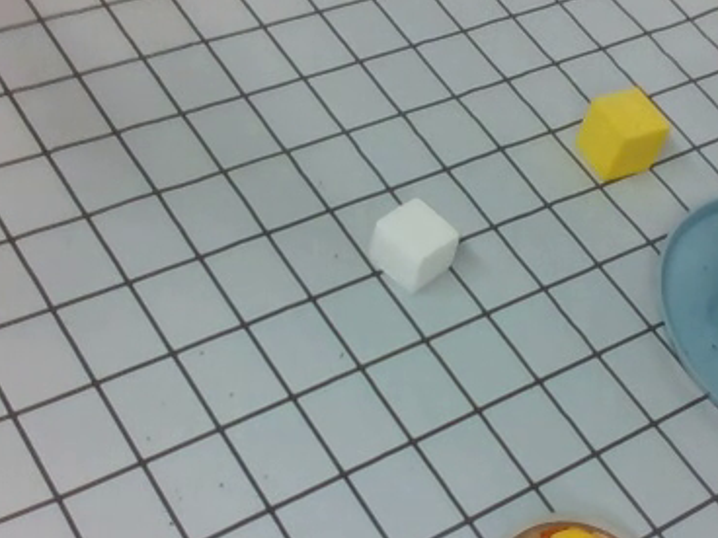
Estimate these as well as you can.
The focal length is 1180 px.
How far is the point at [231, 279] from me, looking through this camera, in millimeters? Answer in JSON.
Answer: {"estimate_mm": 594}
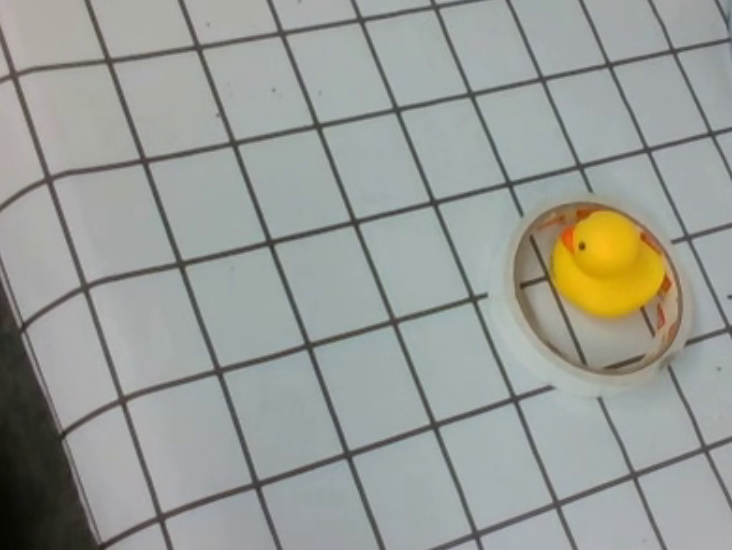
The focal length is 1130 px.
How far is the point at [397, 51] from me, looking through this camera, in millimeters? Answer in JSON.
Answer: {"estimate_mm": 522}
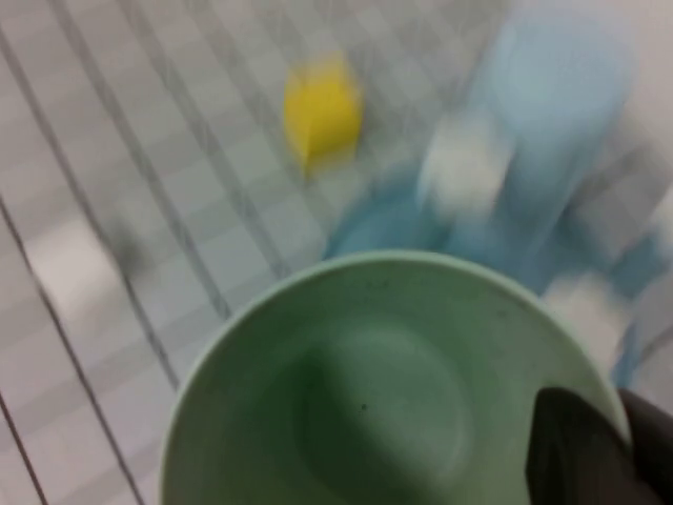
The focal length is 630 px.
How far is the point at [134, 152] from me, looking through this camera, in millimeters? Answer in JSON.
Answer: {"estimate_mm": 390}
